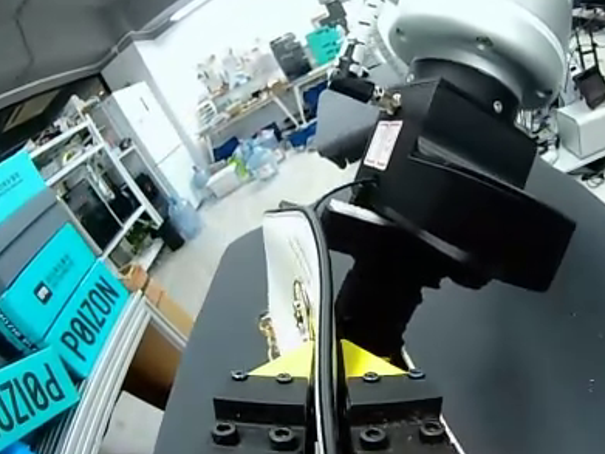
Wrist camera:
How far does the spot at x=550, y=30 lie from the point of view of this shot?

3.8 inches

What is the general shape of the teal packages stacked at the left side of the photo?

Rectangular boxes

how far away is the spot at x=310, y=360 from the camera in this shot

4.0 inches

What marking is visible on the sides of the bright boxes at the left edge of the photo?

The word "POIZON" in dark letters

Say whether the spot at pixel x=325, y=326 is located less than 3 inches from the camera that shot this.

nope

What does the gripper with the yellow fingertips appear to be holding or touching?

The gripper appears to be touching a white item that has gold-coloured metallic parts.

